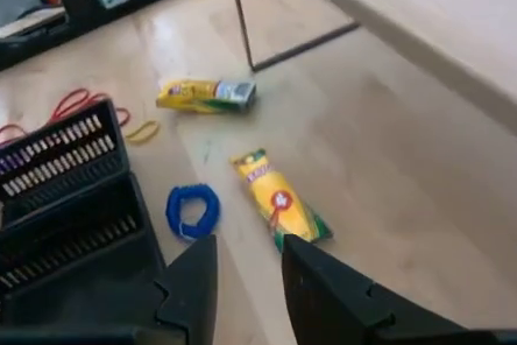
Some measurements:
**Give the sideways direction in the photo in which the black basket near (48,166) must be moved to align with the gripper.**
Right

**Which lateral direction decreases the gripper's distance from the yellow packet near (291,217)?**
Right

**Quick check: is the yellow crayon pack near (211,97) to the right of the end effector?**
No

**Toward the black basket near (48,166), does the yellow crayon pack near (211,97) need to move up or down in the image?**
Down

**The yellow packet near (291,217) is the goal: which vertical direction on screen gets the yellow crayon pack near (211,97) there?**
Down

